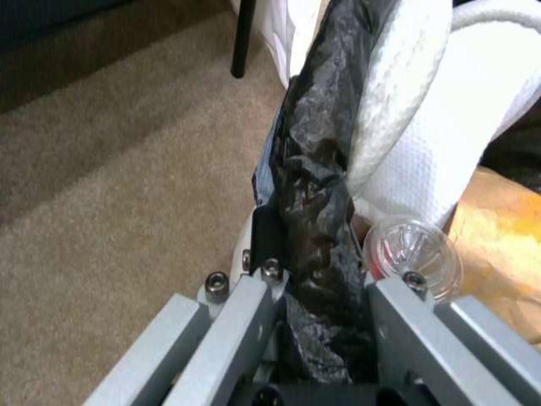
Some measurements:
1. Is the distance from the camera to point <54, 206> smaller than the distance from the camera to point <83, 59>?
Yes.
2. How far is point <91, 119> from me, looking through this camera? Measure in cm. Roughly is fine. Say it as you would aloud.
Forty-one centimetres.
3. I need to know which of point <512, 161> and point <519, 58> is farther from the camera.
Point <512, 161>.
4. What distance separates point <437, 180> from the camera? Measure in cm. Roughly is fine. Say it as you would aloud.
Seventeen centimetres.
